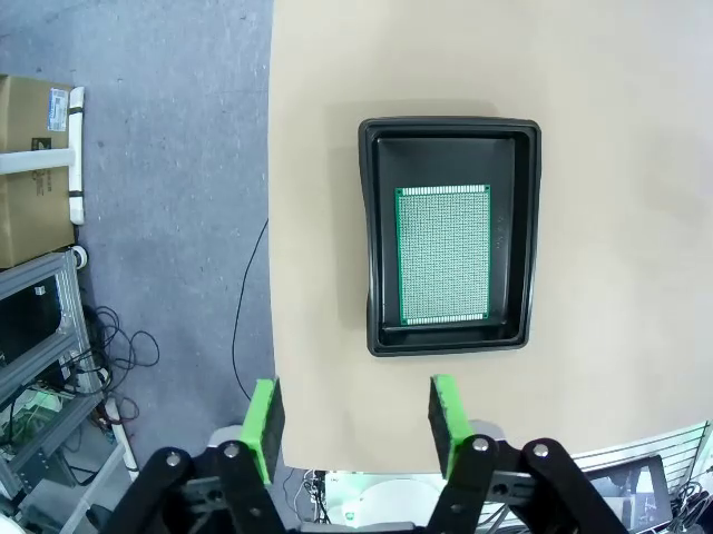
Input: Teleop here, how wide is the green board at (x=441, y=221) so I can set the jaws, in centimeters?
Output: 7.9 centimeters
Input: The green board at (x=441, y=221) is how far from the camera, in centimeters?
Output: 32.3 centimeters
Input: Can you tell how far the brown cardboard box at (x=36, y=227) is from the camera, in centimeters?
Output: 99.8 centimeters
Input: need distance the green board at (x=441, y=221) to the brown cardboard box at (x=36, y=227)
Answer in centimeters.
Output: 130.6 centimeters
